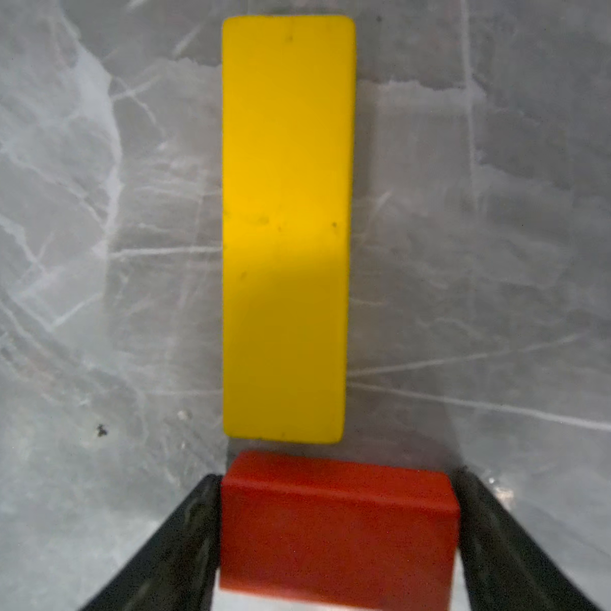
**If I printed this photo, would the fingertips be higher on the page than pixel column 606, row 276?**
No.

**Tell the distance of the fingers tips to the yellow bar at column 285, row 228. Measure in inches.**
2.7 inches.

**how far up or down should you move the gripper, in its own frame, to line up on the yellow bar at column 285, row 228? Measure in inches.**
Up by 2.6 inches.

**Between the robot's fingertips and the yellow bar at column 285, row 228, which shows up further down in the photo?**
The robot's fingertips.

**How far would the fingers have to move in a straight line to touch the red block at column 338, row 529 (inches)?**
0.5 inches.

